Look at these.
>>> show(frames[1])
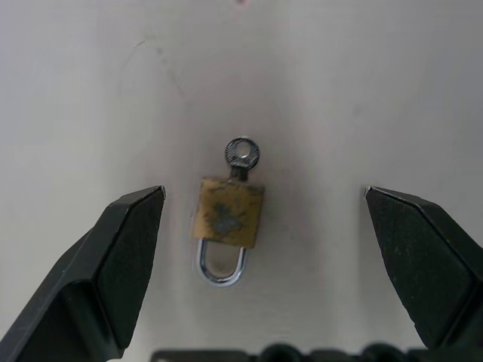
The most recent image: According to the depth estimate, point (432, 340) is 7.1 cm from the camera.
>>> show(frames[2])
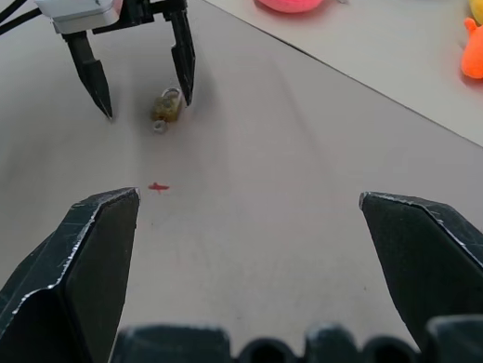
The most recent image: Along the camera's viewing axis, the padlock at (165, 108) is 32.8 cm out.
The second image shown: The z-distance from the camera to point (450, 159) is 30.5 cm.
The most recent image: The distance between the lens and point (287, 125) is 32.9 cm.
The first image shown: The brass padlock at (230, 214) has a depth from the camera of 10.4 cm.
